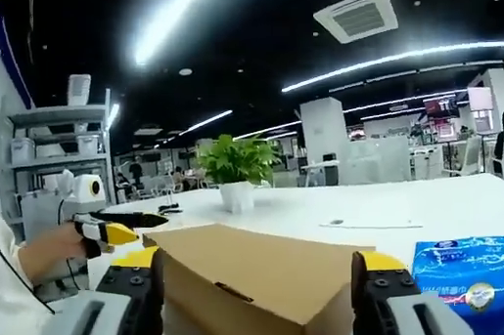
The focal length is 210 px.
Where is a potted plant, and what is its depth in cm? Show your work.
Position in the image: (238, 164)
Opposite edges: (217, 183), (273, 149)
Span in the image = √((273 - 217)² + (183 - 149)²) = 66 px
Real span ≈ 28.0 cm
Depth = focal length · real span / span in the image = 210 · 28.0 / 66 = 89.1 cm
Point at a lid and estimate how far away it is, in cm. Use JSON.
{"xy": [290, 276], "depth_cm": 15.0}
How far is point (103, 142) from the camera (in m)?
1.930
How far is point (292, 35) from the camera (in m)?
2.450
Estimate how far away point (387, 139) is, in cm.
101.6
